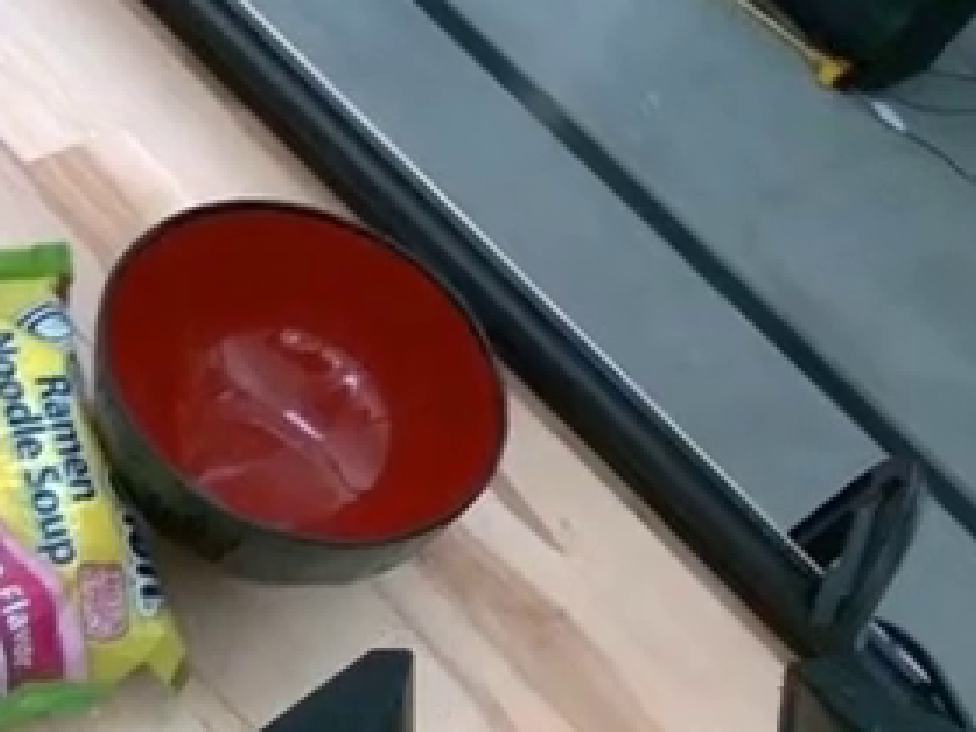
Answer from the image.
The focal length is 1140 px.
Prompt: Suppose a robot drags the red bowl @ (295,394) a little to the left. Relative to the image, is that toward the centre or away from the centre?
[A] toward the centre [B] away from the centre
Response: B

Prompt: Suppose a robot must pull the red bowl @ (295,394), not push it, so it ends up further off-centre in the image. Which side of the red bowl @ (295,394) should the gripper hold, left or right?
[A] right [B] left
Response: B

